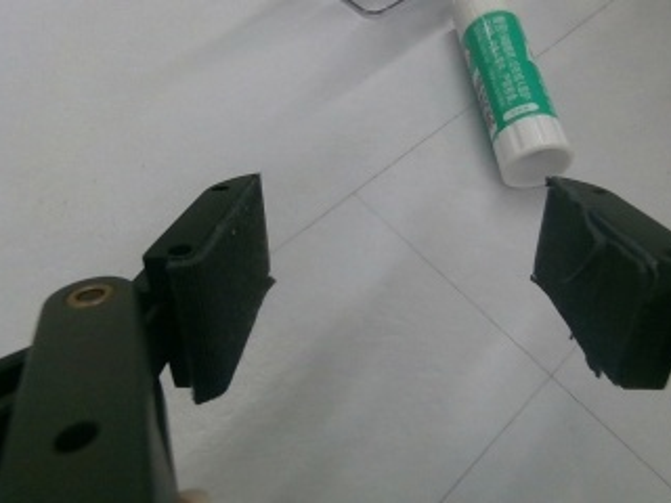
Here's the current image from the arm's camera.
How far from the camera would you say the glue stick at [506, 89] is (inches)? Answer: approximately 6.4 inches
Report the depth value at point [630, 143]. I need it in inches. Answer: approximately 6.9 inches
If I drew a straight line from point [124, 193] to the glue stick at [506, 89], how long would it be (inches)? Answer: approximately 5.8 inches
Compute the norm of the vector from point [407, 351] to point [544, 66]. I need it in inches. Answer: approximately 5.8 inches
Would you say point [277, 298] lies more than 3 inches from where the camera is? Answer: yes
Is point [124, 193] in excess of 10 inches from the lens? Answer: no
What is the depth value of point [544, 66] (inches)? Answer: approximately 7.8 inches
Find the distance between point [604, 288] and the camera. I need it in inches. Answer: approximately 3.3 inches
